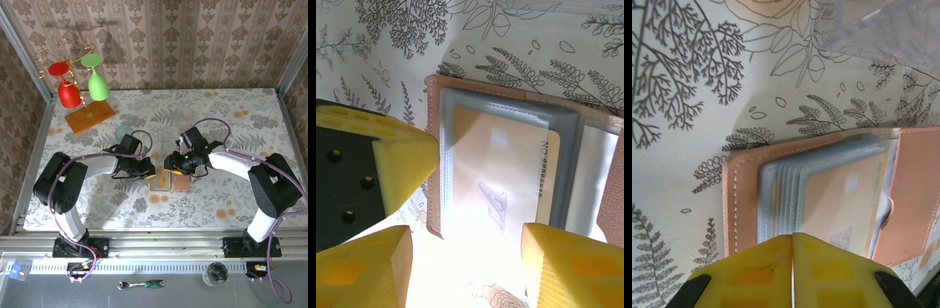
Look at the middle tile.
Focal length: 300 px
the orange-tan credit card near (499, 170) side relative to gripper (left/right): right
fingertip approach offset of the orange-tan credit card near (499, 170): 4.4 centimetres
